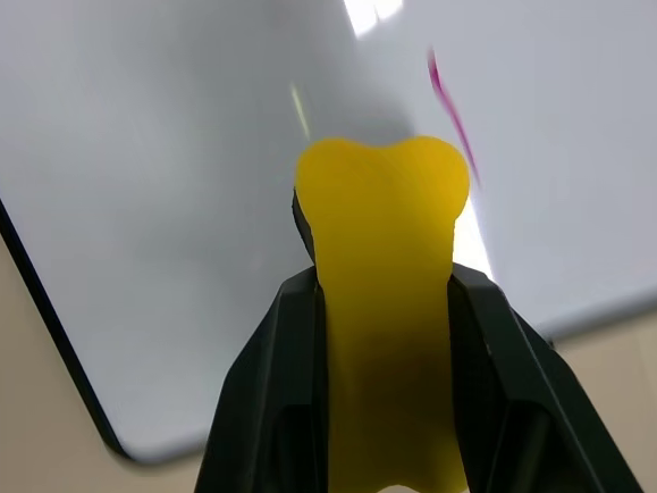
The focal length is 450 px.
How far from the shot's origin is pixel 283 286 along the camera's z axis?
3.38 inches

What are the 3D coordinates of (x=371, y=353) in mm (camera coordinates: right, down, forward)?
(8, 19, 80)

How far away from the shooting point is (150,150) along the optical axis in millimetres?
138

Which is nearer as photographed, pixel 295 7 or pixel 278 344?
pixel 278 344

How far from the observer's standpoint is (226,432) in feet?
0.200

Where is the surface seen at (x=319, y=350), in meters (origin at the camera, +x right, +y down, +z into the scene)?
(-0.001, 0.016, 0.070)

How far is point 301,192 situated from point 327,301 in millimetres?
21

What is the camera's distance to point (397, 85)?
0.429ft

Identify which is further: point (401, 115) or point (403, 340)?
point (401, 115)

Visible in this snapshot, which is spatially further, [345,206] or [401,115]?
[401,115]

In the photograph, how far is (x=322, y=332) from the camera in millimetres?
76

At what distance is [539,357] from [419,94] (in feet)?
0.293

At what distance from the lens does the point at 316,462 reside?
0.065 meters

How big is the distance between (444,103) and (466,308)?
0.078 meters

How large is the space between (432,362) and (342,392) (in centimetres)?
1.7

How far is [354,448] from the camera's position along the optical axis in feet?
0.265

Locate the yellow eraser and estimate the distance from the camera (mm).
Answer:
(387, 309), 80 mm

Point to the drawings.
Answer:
(452, 116)

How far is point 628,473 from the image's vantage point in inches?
2.23
